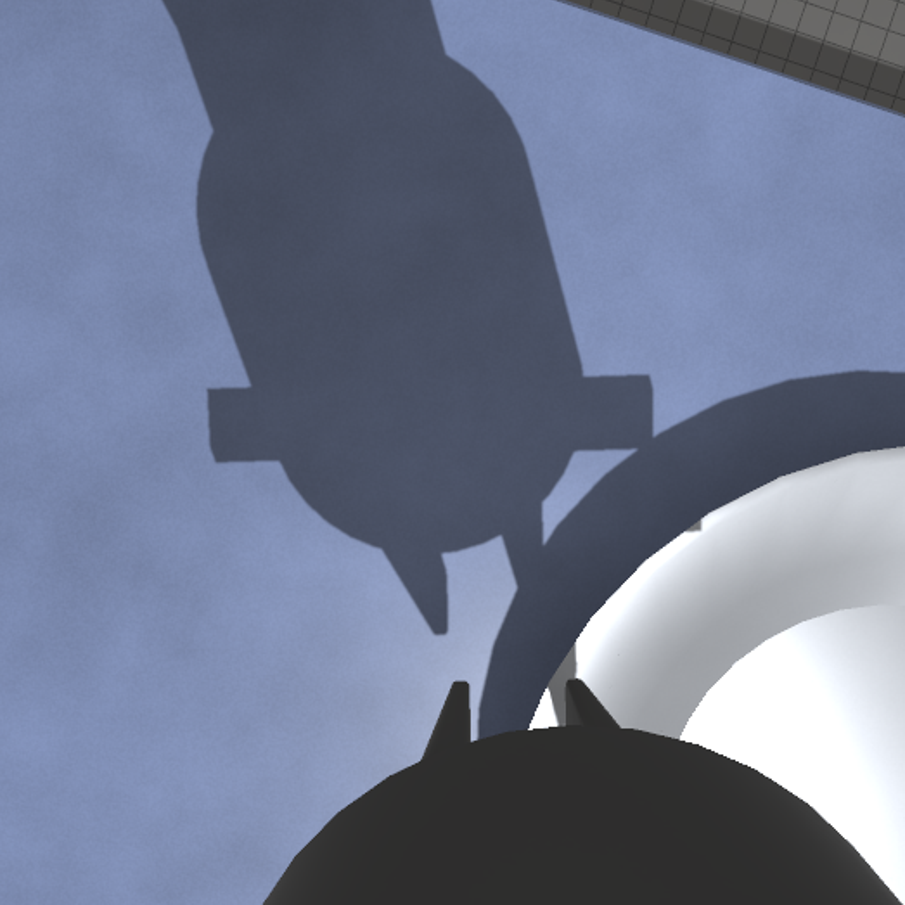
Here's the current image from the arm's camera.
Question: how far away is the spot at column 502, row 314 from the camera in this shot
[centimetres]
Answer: 15.2 cm

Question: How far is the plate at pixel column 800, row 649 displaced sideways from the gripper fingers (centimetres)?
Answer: 7.0 cm to the right

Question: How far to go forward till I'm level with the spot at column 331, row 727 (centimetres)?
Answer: 2.4 cm

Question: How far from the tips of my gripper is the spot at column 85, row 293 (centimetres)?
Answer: 13.9 cm

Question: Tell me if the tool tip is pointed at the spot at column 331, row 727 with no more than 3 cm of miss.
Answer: No

